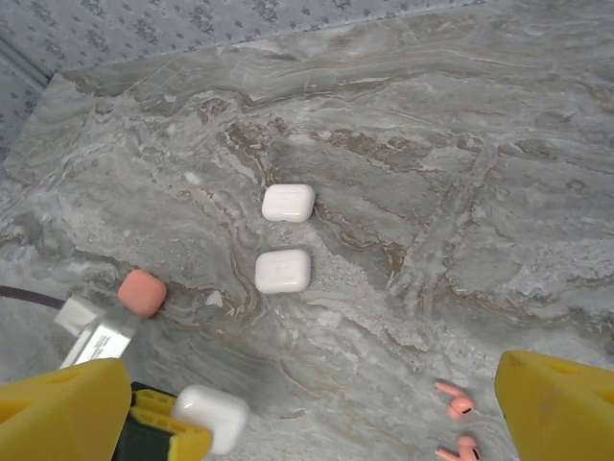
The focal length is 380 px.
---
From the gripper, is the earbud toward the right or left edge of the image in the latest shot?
Right
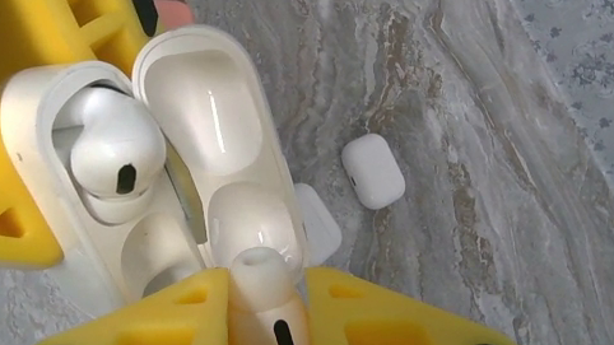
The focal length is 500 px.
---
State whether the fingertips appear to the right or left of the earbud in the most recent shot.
Right
